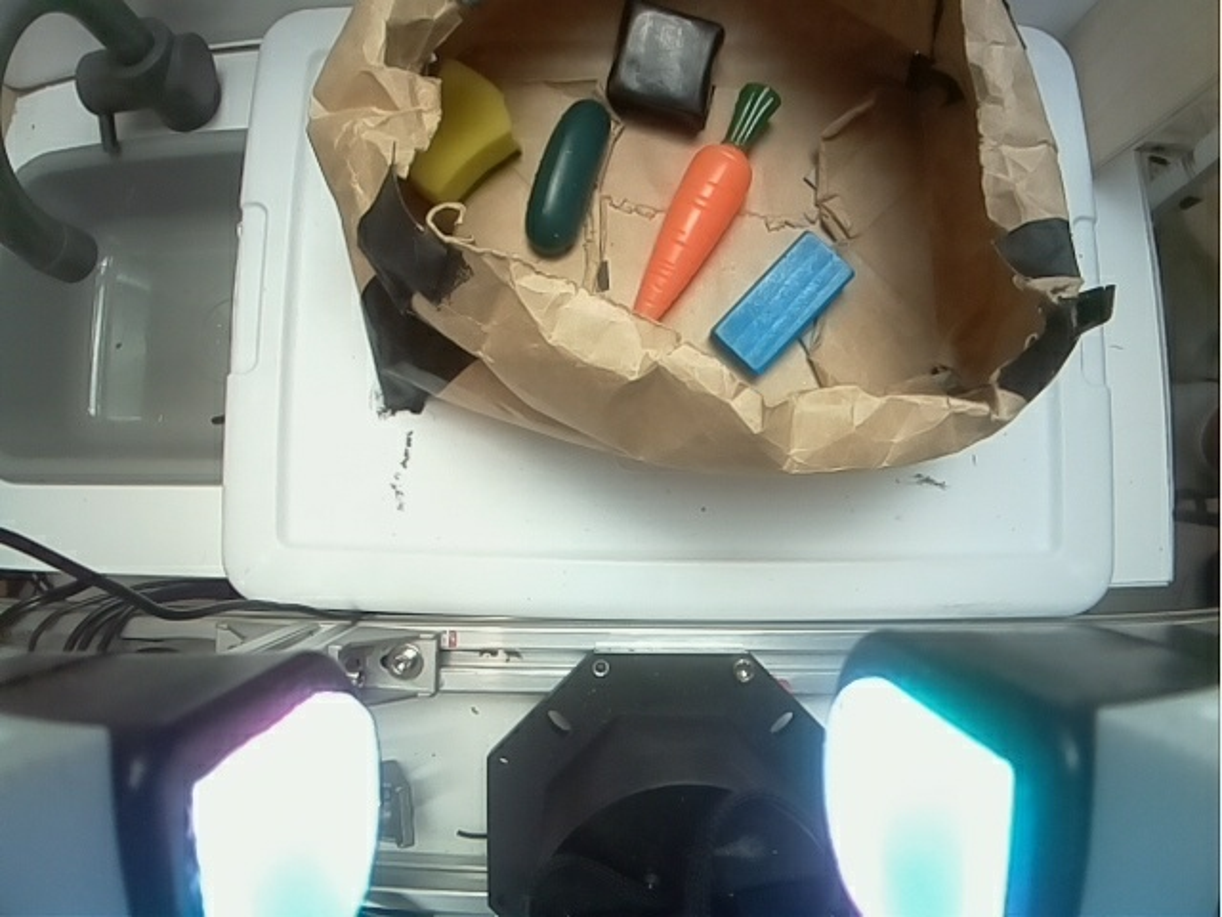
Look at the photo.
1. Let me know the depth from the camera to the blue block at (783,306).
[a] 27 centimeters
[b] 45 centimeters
[a]
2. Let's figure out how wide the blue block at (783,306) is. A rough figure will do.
3 centimeters.
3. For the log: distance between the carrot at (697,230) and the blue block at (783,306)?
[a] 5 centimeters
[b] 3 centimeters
[a]
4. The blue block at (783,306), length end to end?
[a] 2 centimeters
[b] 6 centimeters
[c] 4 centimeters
[b]
